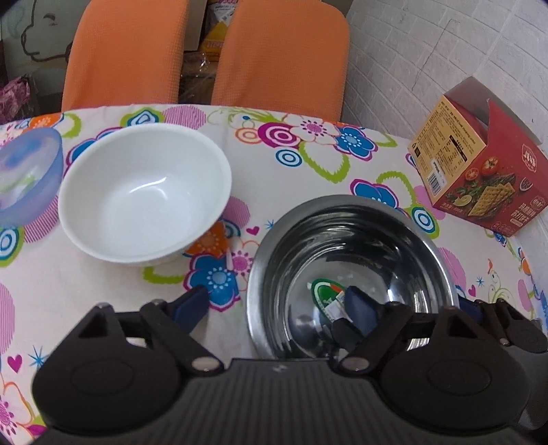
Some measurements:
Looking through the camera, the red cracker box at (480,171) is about 221 millimeters away.
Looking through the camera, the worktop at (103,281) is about 137 millimeters away.
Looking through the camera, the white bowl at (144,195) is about 182 millimeters away.
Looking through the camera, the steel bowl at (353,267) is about 175 millimeters away.
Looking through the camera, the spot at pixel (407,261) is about 161 millimeters away.
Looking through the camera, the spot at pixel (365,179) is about 268 millimeters away.
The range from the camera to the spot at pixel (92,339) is 57 millimeters.
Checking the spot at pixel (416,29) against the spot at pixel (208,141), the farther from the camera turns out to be the spot at pixel (416,29).
